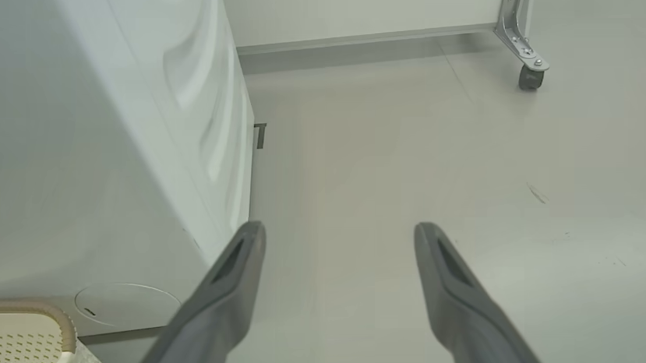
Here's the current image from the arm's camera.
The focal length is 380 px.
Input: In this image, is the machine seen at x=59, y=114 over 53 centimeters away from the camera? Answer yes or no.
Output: No
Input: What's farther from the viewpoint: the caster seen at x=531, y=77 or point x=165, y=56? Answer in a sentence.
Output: The caster seen at x=531, y=77 is farther.
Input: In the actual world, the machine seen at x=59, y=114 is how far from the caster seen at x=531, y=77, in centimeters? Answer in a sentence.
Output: It's about 78.8 centimeters.
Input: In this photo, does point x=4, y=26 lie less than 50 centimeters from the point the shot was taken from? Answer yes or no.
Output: Yes
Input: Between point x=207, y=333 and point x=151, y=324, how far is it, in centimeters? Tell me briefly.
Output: approx 42.0 centimeters
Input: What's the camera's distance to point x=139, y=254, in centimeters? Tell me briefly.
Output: Around 34.0 centimeters.
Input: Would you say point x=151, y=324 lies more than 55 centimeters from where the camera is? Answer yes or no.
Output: No
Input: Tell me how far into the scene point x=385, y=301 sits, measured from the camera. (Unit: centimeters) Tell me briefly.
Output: Somewhere near 46.8 centimeters.
